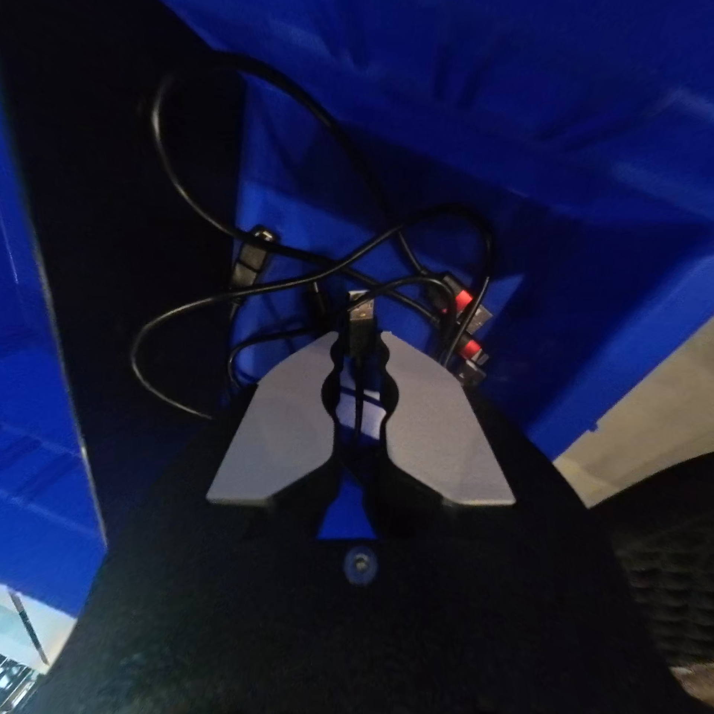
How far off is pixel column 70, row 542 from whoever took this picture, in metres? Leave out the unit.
0.136

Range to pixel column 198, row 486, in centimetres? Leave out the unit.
6.6

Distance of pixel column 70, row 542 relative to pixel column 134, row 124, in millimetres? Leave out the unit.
172

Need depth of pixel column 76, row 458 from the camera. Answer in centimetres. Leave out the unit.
16.1

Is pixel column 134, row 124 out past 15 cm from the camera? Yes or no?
no

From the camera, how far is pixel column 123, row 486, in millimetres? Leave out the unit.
112

